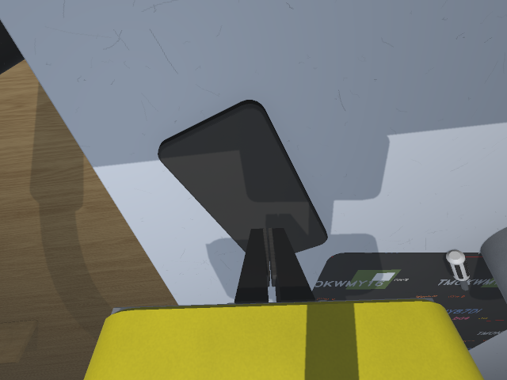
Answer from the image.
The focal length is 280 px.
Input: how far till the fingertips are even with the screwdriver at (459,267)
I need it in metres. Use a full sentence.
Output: Projected onto the approach axis, the distance from the fingertips to the screwdriver at (459,267) comes to 0.048 metres.
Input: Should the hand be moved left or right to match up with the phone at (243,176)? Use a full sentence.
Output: To center on the phone at (243,176), the arm must translate left.
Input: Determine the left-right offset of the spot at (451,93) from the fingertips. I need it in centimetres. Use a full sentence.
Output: The left/right displacement of the spot at (451,93) relative to the tool tip is 11.0 centimetres to the right.
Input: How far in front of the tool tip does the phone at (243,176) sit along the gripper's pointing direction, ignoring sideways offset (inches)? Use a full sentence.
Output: Looking down the gripper's axis, the fingertips are behind the phone at (243,176) by 1.9 inches.
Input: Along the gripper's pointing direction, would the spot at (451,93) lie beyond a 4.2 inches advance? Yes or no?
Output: No.
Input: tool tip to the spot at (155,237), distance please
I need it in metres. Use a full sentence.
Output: The separation between the fingertips and the spot at (155,237) measures 0.125 metres.
